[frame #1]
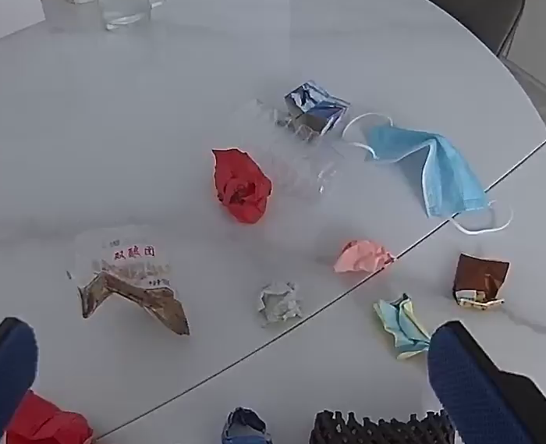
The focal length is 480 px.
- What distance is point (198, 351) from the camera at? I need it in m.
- approx. 0.384 m
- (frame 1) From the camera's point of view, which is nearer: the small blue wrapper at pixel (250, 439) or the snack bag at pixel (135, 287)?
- the small blue wrapper
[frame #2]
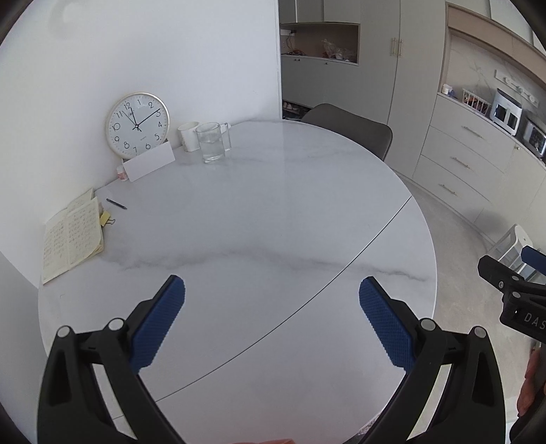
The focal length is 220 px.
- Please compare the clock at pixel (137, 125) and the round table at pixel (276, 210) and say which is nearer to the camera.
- the round table
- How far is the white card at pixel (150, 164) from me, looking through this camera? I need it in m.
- approx. 0.668 m
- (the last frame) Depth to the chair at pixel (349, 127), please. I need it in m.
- approx. 0.802 m
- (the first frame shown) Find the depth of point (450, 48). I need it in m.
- approx. 0.675 m
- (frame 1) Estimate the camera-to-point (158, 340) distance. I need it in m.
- approx. 0.390 m
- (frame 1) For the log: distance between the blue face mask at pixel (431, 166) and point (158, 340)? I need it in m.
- approx. 0.314 m
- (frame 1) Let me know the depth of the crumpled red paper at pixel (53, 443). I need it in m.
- approx. 0.300 m
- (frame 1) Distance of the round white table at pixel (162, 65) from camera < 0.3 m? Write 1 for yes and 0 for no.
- 0
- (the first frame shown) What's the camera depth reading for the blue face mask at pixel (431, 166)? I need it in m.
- approx. 0.475 m
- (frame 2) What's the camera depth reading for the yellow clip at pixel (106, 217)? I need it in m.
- approx. 0.519 m
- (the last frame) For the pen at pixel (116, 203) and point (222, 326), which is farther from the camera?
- the pen at pixel (116, 203)
